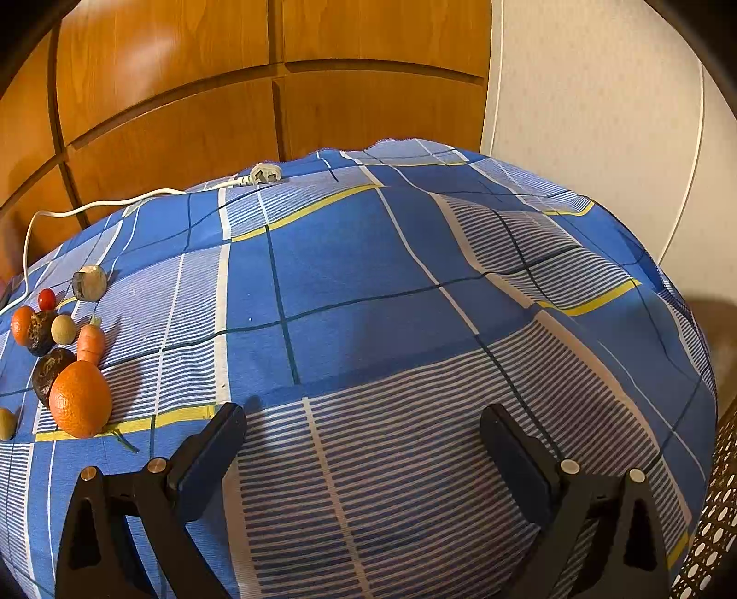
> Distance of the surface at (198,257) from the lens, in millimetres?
Looks like 198 mm.
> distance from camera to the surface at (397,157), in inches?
I'd estimate 14.7 in.
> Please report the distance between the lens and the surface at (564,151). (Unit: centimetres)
31.5 cm or so.
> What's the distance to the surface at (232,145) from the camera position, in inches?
It's roughly 13.1 in from the lens.
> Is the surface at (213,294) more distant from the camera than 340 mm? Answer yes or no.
no
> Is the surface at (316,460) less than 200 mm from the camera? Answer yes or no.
yes
